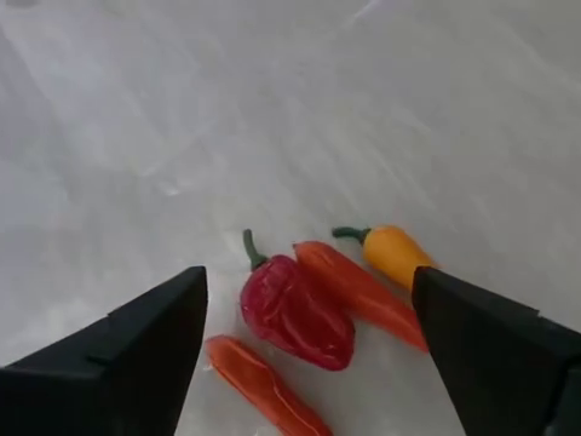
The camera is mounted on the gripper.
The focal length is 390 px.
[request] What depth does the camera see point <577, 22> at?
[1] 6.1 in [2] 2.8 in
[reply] [1] 6.1 in
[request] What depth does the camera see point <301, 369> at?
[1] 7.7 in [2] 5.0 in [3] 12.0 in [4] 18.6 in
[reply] [2] 5.0 in
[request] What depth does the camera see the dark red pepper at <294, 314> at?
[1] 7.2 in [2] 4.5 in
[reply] [2] 4.5 in
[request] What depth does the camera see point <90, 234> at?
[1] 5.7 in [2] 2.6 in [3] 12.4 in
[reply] [1] 5.7 in
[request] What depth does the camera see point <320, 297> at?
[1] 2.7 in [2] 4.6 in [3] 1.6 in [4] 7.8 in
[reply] [2] 4.6 in
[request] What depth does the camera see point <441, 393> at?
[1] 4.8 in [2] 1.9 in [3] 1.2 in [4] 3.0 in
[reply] [1] 4.8 in
